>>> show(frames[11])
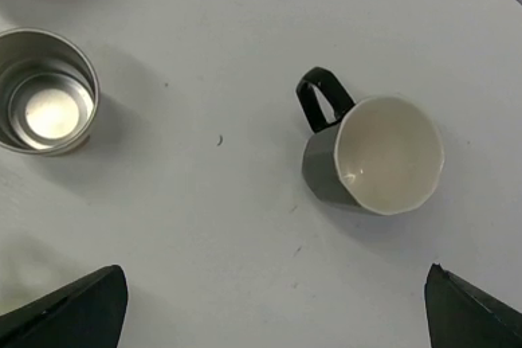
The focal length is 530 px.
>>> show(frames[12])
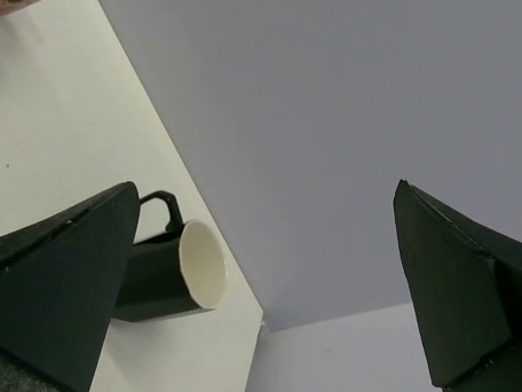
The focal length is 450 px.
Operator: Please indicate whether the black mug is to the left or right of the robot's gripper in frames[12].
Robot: left
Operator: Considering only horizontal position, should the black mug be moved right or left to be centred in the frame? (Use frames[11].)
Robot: left
